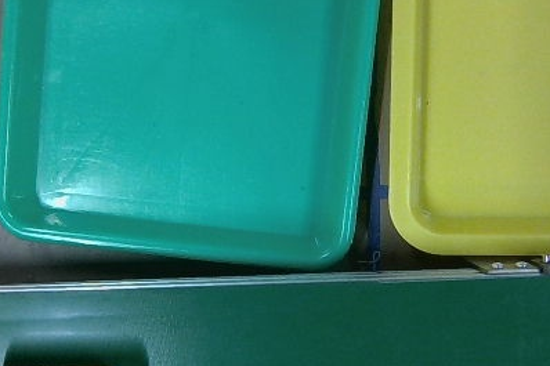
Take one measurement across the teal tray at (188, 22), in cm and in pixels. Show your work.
Real span ~ 24.9 cm
Edge pixels: (4, 51), (369, 77)
Span in pixels = sqrt((369 - 4)**2 + (77 - 51)**2) = 366 px
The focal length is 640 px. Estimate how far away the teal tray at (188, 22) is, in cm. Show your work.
Depth = focal length * real span / span in pixels = 640 * 24.9 / 366 = 43.5 cm
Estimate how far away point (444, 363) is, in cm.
39.9
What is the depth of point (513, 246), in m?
0.432
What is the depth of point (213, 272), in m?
0.470
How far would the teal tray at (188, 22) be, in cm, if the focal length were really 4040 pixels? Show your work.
Depth = focal length * real span / span in pixels = 4040 * 24.9 / 366 = 274.9 cm
